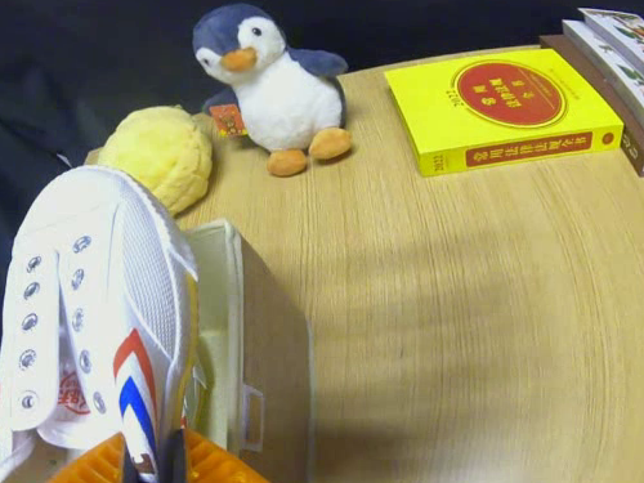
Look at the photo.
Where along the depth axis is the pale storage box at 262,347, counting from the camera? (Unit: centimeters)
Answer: 22.7 cm
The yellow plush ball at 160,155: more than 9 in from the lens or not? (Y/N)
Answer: Y
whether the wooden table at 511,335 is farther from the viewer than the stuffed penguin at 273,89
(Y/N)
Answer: N
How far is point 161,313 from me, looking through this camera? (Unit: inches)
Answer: 5.2 in
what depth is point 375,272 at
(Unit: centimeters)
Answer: 39.1 cm
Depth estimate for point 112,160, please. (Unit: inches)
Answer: 17.1 in
